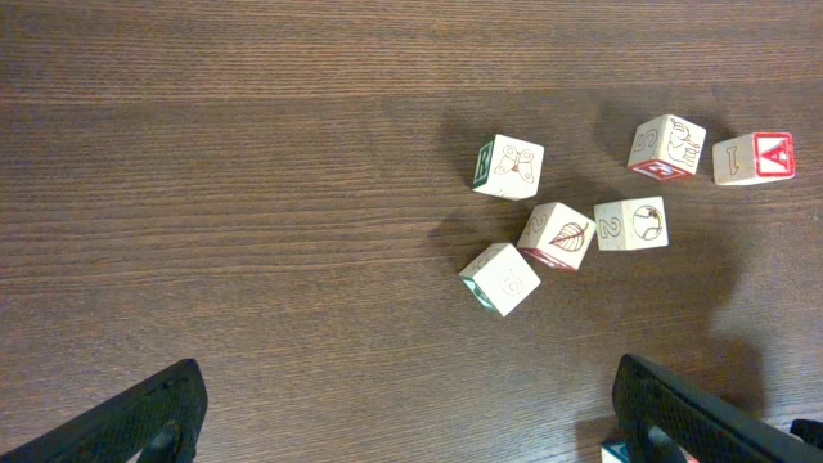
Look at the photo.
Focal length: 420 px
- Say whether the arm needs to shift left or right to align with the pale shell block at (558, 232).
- right
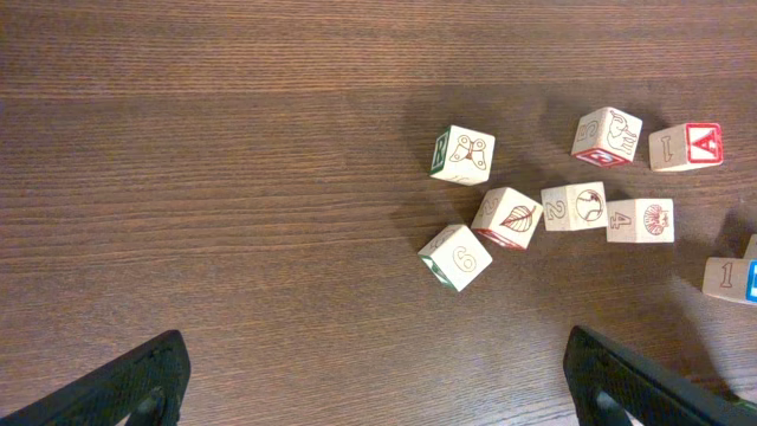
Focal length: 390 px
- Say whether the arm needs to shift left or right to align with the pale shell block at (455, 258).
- right
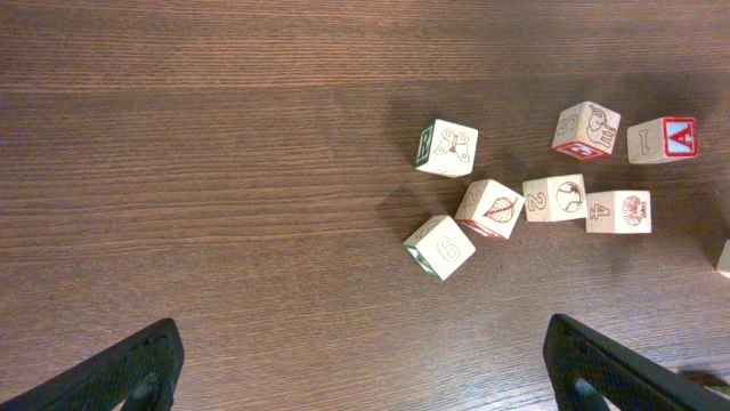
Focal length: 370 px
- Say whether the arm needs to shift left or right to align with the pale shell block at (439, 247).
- right
